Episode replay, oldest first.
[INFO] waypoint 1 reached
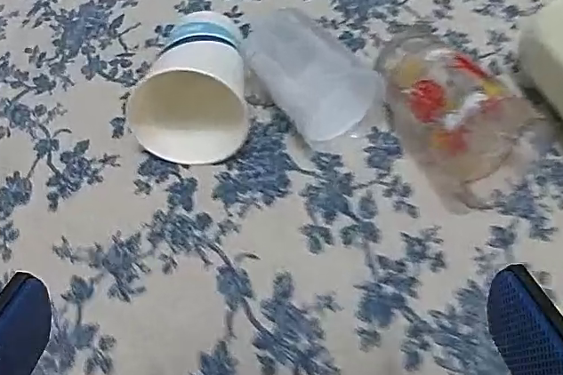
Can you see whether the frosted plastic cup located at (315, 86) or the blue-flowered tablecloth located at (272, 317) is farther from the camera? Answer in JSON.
{"result": "frosted plastic cup"}
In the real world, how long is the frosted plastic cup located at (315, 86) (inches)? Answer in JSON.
{"result_in": 3.8}
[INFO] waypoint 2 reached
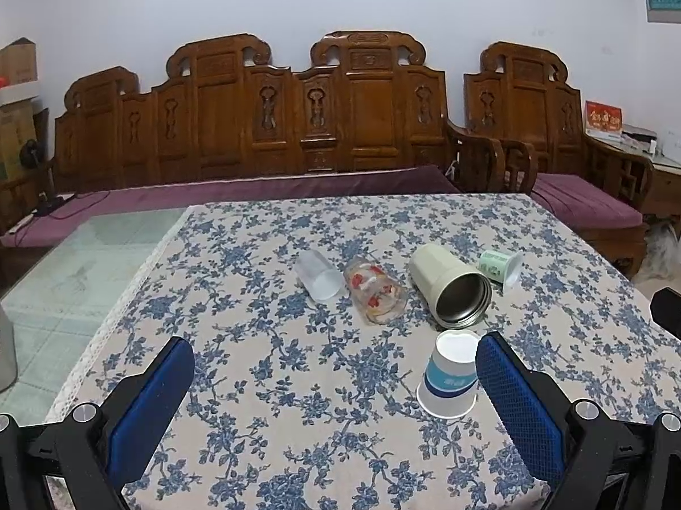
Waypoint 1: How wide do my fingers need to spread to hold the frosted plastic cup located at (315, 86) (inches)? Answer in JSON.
{"result_in": 2.2}
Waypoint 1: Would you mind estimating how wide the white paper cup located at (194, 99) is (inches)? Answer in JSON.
{"result_in": 2.5}
